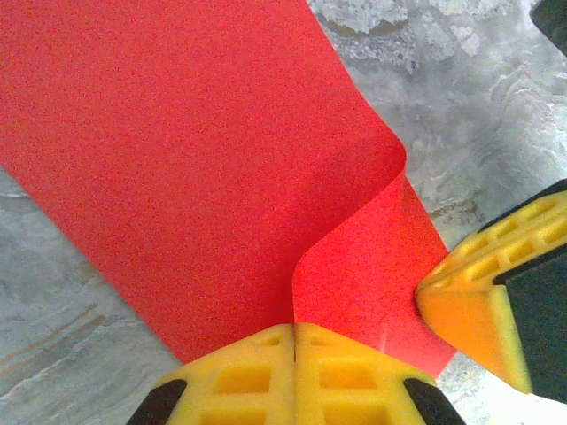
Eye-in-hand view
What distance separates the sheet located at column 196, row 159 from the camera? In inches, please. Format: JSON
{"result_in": 3.9}
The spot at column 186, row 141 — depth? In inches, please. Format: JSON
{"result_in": 3.8}
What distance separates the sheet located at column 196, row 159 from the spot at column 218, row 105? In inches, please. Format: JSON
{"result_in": 0.7}
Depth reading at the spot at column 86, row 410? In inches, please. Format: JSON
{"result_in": 3.4}
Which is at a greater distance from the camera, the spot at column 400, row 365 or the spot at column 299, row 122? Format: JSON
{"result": "spot at column 299, row 122"}
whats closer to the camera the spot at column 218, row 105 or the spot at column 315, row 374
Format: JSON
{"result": "spot at column 315, row 374"}
